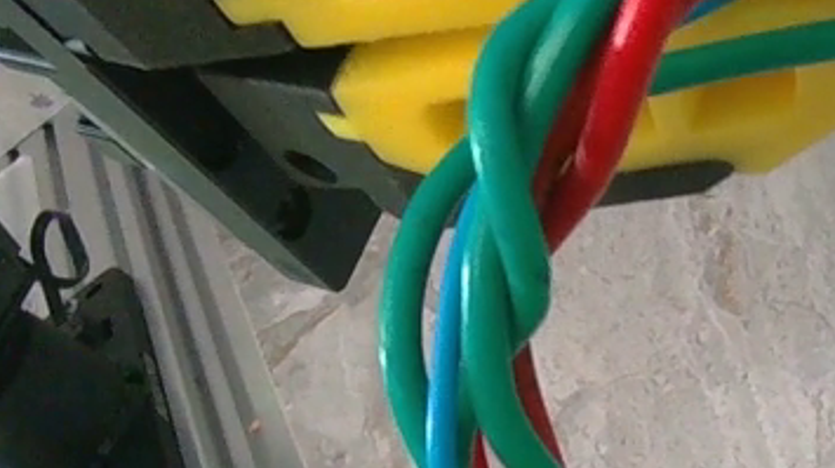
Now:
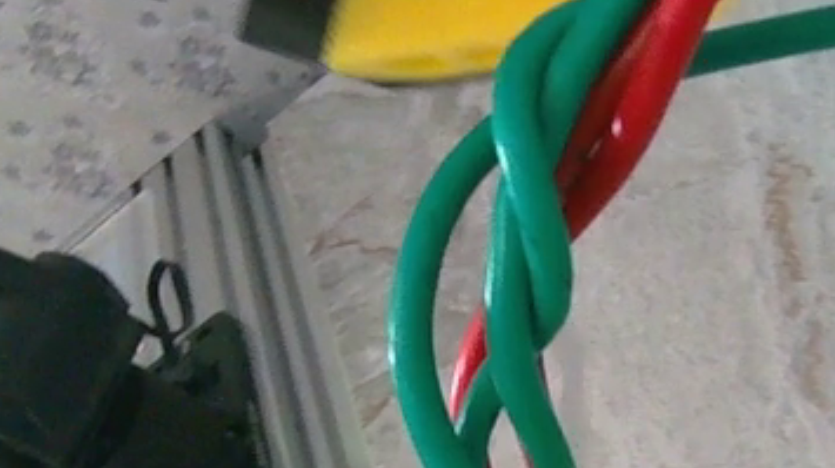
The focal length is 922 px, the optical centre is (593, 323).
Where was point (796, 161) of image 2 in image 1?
hidden
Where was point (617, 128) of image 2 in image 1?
moved
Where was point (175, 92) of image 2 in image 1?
hidden
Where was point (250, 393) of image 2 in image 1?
[146, 347]
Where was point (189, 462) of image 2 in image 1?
[82, 410]
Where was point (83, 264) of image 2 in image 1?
out of view
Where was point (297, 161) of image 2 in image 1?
hidden
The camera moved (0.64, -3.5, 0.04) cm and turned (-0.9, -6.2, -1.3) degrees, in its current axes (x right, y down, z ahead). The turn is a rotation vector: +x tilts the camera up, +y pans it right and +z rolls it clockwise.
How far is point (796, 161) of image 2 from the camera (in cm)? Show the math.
Same point in image 1: hidden, so can't triangulate
Depth by eye ≈ 37.0 cm
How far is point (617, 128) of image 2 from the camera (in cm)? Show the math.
Same point in image 1: it moved, so can't triangulate
Depth by eye ≈ 7.3 cm
